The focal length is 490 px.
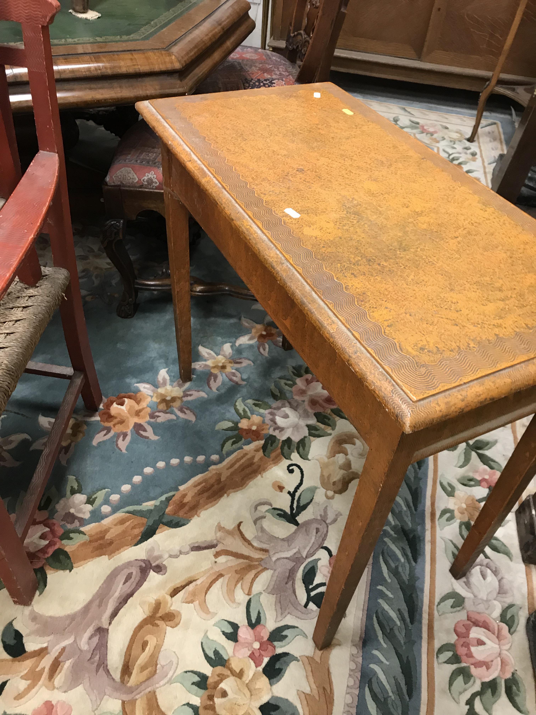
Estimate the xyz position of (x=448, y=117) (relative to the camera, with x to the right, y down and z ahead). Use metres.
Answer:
(1.11, -1.48, 3.02)

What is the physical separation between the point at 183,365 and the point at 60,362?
38 centimetres

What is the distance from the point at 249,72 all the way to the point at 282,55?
2.53 feet

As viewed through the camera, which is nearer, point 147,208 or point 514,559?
point 514,559

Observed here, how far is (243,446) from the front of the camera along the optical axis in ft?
4.23

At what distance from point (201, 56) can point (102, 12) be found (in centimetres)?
37

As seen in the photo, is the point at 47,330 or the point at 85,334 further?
the point at 47,330

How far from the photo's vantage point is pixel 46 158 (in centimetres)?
87

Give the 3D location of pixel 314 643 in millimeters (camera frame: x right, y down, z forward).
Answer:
(90, 556, 952)

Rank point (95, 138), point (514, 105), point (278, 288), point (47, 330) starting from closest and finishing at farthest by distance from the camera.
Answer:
1. point (278, 288)
2. point (47, 330)
3. point (95, 138)
4. point (514, 105)

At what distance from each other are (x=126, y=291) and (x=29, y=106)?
592mm

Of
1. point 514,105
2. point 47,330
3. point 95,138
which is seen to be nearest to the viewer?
point 47,330

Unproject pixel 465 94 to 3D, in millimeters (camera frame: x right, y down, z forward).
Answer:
(1340, -1782, 3324)

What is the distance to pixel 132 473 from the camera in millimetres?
1207

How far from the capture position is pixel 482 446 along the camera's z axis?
134 centimetres

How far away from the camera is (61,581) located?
1.01m

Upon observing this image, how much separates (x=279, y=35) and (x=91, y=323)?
2.51 metres

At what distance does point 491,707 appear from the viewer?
90cm

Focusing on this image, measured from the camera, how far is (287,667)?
923 millimetres

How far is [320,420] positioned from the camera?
1.37 m

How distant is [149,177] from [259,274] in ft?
2.49

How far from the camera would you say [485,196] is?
2.67 ft

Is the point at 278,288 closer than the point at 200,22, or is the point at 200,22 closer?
the point at 278,288
